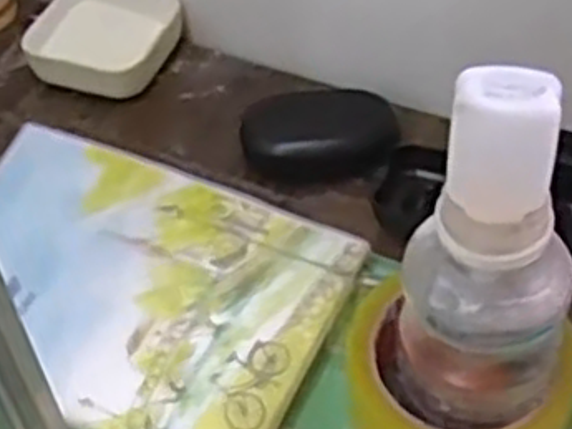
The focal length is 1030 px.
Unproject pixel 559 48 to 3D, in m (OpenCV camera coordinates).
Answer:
(0.143, -0.087, 0.533)

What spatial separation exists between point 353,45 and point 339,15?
2.0 cm

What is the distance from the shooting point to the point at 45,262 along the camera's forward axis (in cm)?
51.5

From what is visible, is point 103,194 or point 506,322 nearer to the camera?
point 506,322

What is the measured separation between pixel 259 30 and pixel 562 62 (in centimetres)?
18.7

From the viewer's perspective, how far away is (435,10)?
55.5 centimetres

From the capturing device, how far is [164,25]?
63.1 cm

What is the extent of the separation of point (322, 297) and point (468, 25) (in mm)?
174

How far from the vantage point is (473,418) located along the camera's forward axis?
15.96 inches

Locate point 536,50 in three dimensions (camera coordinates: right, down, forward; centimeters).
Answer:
(13.3, -8.7, 53.9)

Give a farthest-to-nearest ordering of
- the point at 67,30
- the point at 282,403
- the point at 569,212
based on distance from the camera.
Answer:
1. the point at 67,30
2. the point at 569,212
3. the point at 282,403

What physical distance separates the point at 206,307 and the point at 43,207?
109 millimetres

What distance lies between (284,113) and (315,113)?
18mm

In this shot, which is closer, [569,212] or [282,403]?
[282,403]

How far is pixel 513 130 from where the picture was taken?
1.044 ft

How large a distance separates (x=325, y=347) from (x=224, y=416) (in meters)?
0.060

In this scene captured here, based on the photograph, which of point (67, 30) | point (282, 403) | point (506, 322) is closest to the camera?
point (506, 322)

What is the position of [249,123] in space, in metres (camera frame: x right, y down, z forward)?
(-0.020, -0.051, 0.572)

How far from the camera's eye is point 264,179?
57.3cm

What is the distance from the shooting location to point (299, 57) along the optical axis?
2.023 ft

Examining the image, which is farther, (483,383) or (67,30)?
(67,30)

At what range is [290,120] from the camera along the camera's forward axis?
571 mm

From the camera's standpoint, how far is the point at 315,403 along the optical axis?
1.558ft
